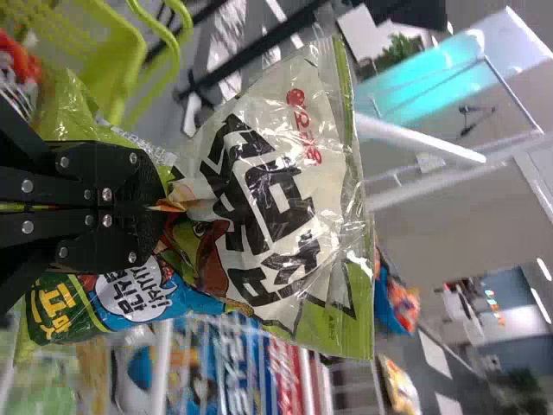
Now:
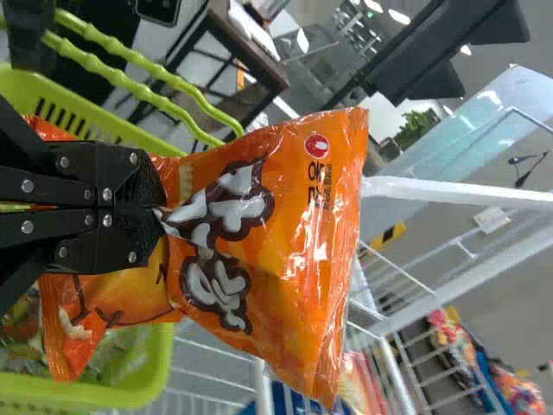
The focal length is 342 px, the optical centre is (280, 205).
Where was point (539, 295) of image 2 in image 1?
[446, 231]
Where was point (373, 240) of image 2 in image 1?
hidden
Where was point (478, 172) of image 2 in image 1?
[434, 113]
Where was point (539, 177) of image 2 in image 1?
[483, 130]
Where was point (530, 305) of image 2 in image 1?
[436, 238]
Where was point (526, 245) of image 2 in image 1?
[422, 183]
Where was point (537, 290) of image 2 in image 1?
[445, 228]
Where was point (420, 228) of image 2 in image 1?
[368, 155]
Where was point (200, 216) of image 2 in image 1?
moved
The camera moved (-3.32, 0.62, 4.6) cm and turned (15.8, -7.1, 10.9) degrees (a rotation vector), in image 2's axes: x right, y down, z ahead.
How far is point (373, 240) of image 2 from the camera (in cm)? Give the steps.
Same point in image 1: hidden, so can't triangulate
Depth ≈ 208.9 cm
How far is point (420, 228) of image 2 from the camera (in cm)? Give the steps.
Same point in image 1: (368, 155)
Lens distortion: small
With the camera's turn undone = (368, 155) rotated by (-15.8, 7.1, -10.9) degrees = (411, 229)
Disparity in x = 411 - 420 = -9 px, too small to triangulate
Depth ≈ 186.8 cm
